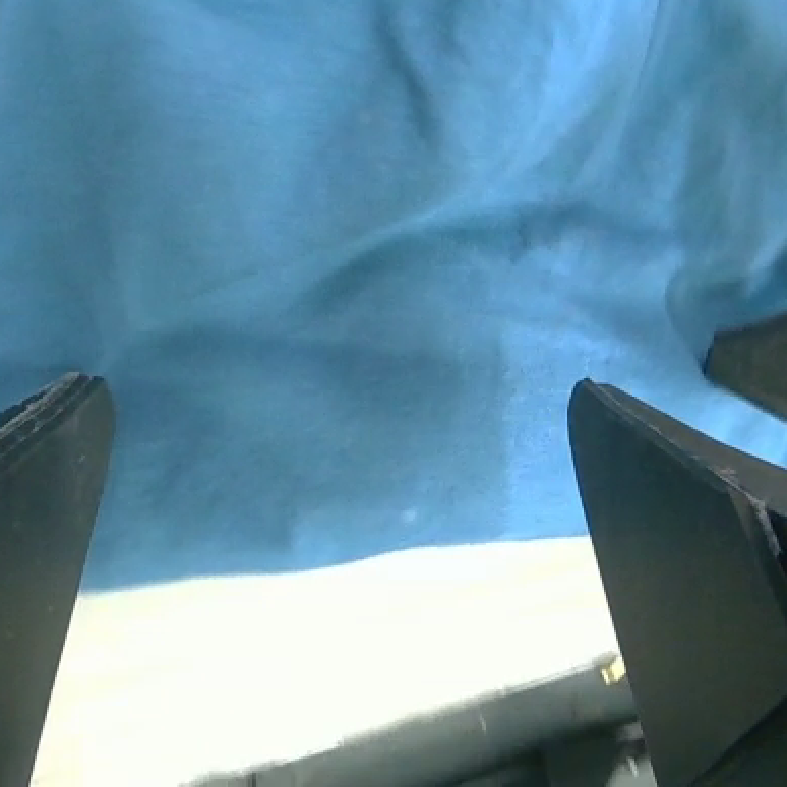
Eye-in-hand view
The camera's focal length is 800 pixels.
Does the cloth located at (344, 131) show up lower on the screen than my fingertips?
No.
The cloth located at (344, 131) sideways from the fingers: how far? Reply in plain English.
Estimate: 0.1 cm to the right.
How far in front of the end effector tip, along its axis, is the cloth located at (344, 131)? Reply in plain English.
4.7 cm ahead.
